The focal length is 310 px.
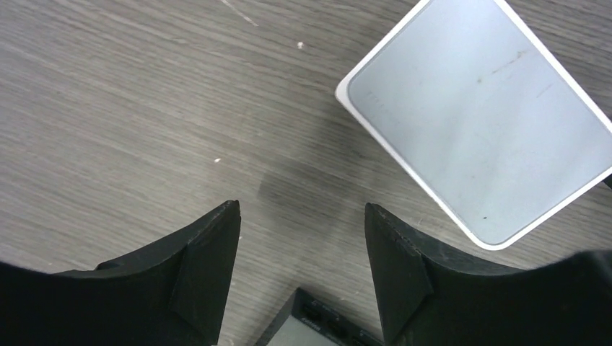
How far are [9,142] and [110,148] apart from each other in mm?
65

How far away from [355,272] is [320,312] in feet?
0.095

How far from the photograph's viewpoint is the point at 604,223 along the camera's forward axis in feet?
0.492

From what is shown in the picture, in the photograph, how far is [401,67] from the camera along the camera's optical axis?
4.93 inches

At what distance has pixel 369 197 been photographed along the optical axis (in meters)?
0.162

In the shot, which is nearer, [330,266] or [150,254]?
[150,254]

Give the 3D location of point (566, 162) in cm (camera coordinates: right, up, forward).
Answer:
(10.6, 0.5, 12.5)

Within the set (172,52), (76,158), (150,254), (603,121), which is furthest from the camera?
(76,158)

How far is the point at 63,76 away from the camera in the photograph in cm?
16.8

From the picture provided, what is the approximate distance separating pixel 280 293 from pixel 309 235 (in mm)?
41

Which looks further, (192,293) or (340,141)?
(340,141)

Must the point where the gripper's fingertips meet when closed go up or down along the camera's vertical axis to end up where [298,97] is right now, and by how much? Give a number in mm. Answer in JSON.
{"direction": "up", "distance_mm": 56}

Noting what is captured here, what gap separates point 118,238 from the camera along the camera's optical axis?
187 millimetres

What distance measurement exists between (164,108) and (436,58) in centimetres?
13.5

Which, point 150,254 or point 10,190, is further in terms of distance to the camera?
point 10,190

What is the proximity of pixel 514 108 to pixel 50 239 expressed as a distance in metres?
0.263

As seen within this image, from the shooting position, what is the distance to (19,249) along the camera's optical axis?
199 millimetres

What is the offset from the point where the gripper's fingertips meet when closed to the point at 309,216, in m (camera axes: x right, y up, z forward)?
(0.005, -0.005, 0.019)

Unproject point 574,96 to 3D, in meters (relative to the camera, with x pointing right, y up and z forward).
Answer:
(0.104, 0.031, 0.119)

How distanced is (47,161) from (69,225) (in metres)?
0.041

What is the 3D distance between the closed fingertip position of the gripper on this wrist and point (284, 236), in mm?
30

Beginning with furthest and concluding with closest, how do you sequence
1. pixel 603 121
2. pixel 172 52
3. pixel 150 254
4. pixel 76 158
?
pixel 76 158
pixel 172 52
pixel 603 121
pixel 150 254

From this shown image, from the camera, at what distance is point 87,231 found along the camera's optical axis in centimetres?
18.9

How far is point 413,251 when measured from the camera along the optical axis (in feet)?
0.283

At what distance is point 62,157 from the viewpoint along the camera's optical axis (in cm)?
17.9

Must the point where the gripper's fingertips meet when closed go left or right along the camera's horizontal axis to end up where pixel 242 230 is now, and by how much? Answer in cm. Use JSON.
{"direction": "left", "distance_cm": 3.3}

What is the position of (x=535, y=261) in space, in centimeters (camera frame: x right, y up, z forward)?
(11.8, -4.4, 15.8)
